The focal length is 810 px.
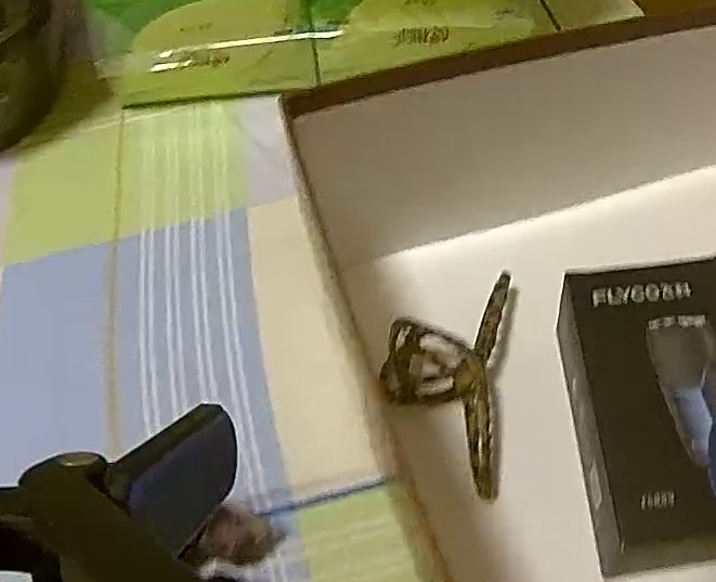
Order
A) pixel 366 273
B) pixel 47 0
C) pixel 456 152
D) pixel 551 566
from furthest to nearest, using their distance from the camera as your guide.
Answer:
1. pixel 47 0
2. pixel 366 273
3. pixel 456 152
4. pixel 551 566

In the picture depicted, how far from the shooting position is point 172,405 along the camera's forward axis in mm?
369

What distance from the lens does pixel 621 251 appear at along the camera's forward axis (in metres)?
0.394

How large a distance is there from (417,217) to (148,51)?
0.646 feet

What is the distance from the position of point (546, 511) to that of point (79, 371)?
22.9cm

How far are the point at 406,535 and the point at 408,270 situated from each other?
0.444ft

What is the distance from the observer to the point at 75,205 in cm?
45.0

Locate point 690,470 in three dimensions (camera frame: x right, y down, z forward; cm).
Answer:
(12.1, 6.9, 27.6)

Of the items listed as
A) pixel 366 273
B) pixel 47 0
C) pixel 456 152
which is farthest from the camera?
pixel 47 0

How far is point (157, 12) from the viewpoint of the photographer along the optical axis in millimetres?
431

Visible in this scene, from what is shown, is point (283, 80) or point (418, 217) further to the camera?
point (283, 80)

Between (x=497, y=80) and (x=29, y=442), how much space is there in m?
0.274

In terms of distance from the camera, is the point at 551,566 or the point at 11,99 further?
the point at 11,99

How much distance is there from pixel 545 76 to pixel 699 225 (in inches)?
5.19

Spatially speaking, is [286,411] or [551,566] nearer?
[551,566]

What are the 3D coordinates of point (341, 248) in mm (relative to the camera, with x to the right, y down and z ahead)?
(-8, -20, 391)

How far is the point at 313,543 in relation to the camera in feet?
1.066

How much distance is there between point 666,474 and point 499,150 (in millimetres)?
167

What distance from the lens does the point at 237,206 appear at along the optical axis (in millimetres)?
440

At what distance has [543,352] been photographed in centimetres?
36.6

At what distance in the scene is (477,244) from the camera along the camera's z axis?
15.95 inches

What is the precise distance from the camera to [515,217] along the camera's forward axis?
1.329 ft

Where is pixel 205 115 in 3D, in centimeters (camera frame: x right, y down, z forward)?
(-9.6, -10.6, 48.6)
